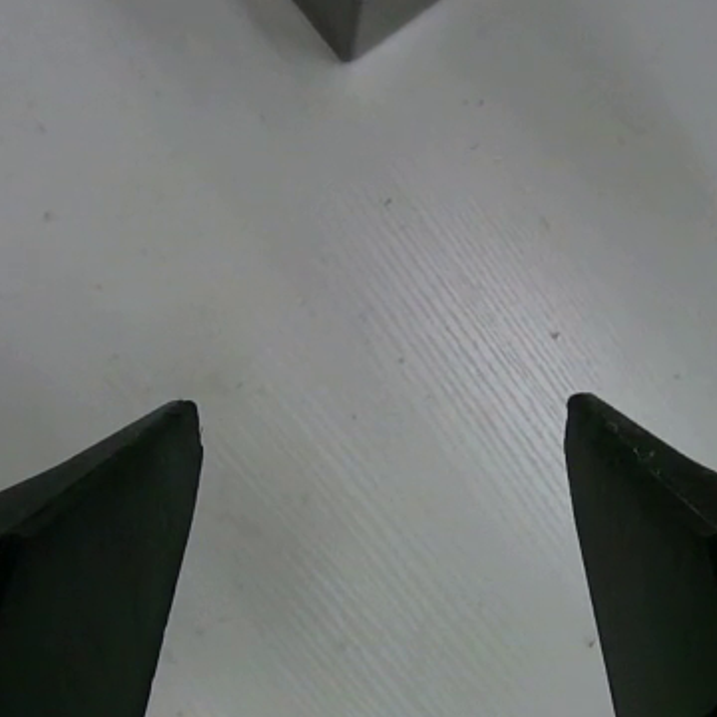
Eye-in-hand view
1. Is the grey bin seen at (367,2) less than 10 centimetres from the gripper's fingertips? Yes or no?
No.
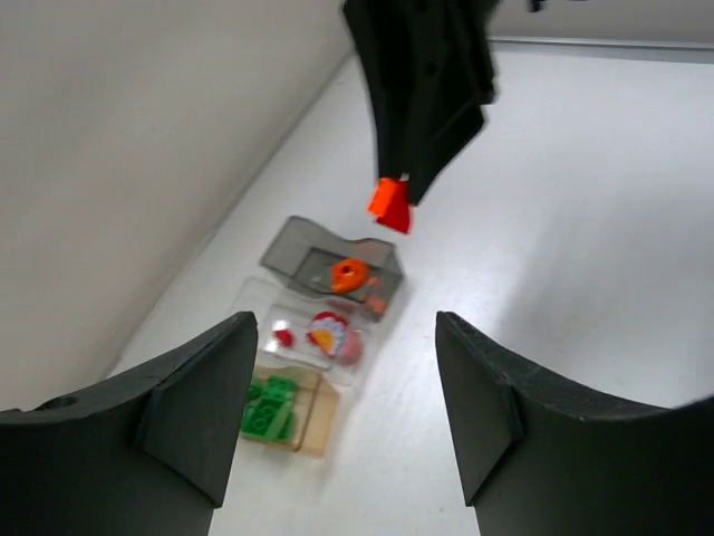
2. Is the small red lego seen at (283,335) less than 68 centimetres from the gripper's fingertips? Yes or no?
Yes.
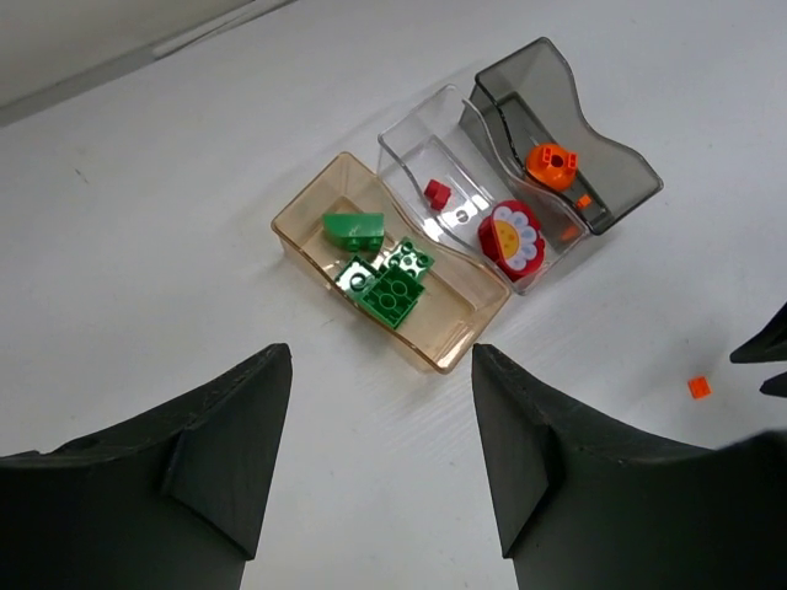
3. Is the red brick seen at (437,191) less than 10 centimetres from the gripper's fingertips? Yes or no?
No.
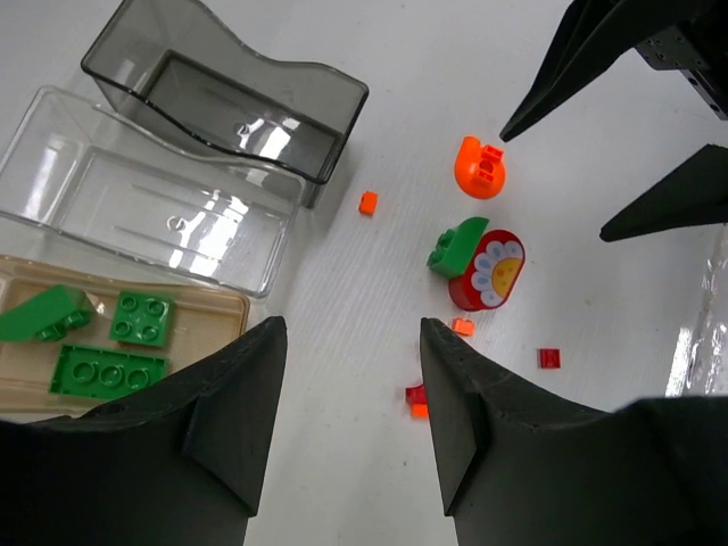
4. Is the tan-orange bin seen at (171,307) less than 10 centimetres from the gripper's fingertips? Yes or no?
No.
